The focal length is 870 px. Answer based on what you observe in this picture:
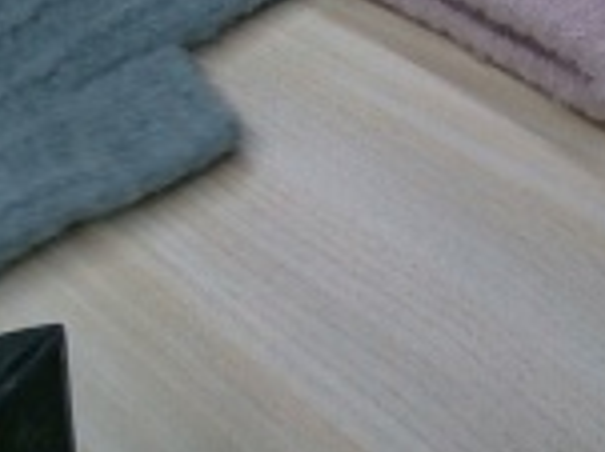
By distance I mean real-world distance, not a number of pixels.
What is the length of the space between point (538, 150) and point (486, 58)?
0.080 ft

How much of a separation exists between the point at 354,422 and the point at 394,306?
0.068 ft

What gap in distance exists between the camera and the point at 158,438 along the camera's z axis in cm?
13.5

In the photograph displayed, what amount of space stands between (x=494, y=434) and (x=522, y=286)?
0.085ft

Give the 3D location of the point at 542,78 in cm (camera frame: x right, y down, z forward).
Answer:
(4.4, -2.7, 15.9)

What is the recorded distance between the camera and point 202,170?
163mm

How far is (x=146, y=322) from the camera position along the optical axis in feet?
0.482

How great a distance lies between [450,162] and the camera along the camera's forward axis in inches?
6.11

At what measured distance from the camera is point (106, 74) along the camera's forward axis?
16.9 centimetres

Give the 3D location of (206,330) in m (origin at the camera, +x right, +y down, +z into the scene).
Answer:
(-0.015, 0.017, 0.144)

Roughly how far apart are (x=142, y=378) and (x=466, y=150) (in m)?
0.069

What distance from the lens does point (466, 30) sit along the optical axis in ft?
0.551

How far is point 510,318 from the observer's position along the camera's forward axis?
13.6cm

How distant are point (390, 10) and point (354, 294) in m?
0.066

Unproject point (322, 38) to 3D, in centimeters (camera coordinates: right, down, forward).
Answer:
(0.5, -3.7, 17.7)

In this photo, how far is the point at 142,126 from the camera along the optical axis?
16.7 cm

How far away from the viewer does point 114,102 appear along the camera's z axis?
169mm
